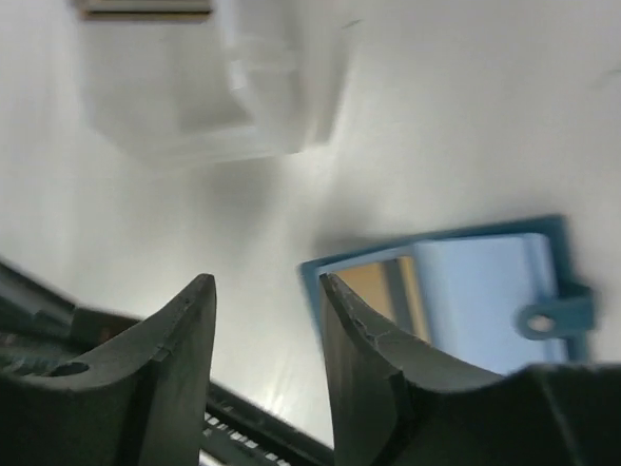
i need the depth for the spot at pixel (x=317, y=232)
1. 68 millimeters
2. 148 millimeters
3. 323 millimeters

3.

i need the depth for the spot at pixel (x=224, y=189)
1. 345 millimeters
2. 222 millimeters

1.

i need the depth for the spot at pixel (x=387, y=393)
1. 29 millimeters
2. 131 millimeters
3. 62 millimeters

3.

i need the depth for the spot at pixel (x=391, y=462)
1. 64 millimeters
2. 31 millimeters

1.

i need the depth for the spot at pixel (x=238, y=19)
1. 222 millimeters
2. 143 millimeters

1.

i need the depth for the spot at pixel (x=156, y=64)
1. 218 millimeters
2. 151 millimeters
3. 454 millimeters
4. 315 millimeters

4.

